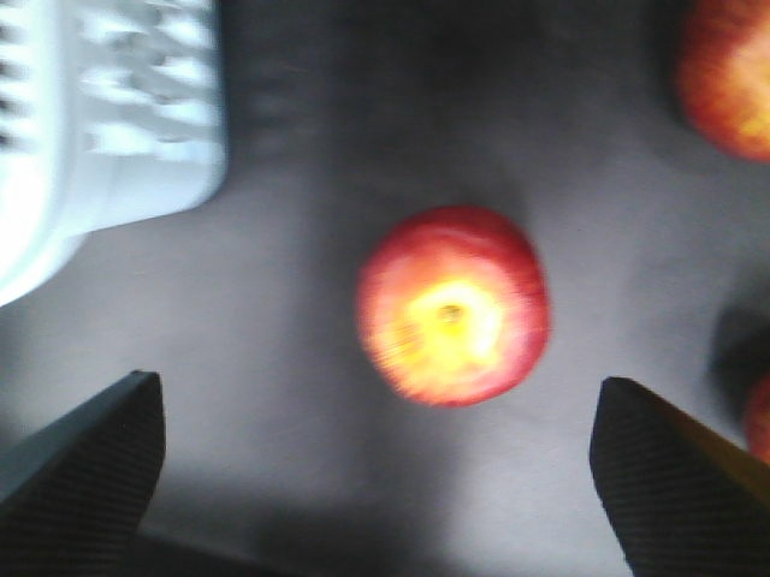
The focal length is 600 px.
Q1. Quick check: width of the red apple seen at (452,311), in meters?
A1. 0.074 meters

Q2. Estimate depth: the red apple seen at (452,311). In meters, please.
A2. 0.217 meters

